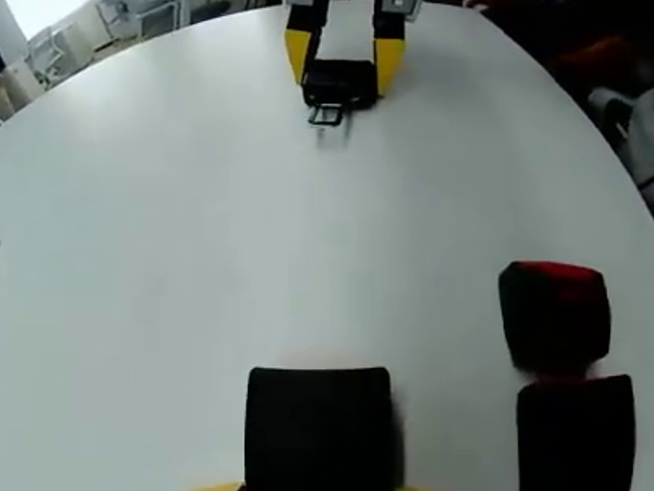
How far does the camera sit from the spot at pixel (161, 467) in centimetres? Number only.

12.0

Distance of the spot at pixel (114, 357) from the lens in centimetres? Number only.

15.2

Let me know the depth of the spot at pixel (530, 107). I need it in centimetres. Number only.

25.0

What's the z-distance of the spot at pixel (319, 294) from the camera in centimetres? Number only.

16.3

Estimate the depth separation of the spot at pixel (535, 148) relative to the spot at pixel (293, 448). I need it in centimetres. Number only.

12.6

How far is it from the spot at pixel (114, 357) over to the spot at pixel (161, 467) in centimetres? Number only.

6.6

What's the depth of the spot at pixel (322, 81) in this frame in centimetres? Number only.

22.6

